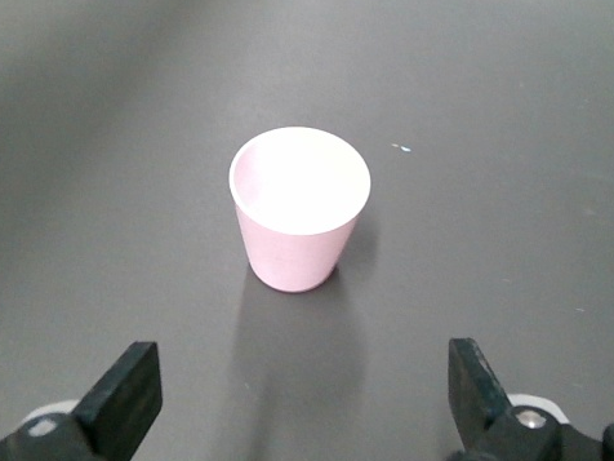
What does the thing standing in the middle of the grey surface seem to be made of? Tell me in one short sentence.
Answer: It looks like it is made of paper or thin card.
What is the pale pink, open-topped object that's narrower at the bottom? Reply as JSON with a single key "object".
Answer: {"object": "cup"}
is it lined up with the pink cup at <301, 207> within 2 cm or not
Answer yes or no.
Answer: No
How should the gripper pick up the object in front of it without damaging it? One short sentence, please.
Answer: Close the jaws gently around its sides so the thin walls don't get crushed.
